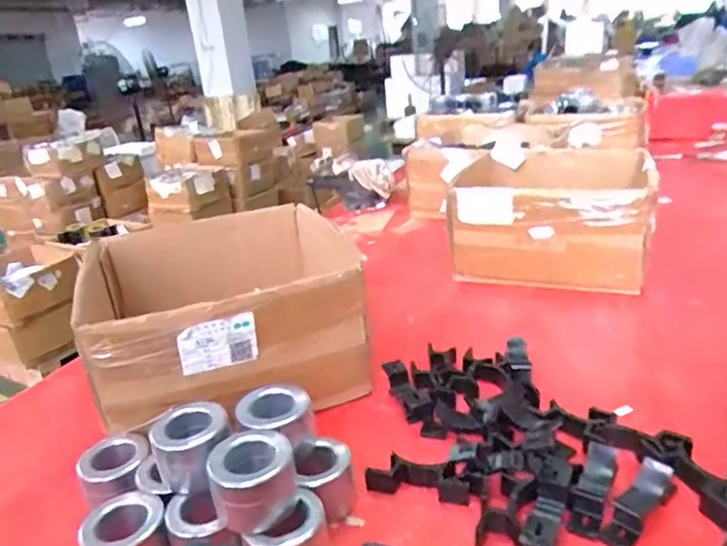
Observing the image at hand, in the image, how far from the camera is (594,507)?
0.513 meters

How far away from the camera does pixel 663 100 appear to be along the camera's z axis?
197.8 centimetres

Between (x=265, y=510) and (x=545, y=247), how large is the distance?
0.638 m

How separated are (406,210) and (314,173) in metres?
0.322

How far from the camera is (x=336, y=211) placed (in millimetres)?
1550

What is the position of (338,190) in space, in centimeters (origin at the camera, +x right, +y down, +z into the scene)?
(-7.5, -24.5, 166.5)

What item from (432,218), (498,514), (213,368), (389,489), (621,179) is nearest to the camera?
(498,514)

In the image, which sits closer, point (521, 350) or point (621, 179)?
point (521, 350)

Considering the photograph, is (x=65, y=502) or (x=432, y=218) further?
(x=432, y=218)

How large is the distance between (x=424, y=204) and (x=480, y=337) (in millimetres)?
685

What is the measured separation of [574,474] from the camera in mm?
530

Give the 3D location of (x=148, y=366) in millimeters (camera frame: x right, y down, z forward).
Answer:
(-228, 99, 597)

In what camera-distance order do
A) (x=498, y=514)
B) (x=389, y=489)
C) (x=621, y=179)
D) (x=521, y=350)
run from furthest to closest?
(x=621, y=179) > (x=521, y=350) > (x=389, y=489) > (x=498, y=514)

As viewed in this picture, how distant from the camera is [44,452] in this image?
0.667m

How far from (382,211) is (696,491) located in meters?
1.091

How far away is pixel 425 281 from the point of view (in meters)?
1.044

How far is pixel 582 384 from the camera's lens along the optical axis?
71.2 cm

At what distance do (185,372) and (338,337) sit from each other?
0.176m

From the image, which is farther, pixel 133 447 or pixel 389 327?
pixel 389 327

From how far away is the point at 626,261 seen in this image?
878mm

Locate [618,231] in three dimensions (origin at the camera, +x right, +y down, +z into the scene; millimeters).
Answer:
(391, -63, 864)

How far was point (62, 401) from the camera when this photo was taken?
30.34 inches

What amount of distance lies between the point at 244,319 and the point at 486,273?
518 millimetres
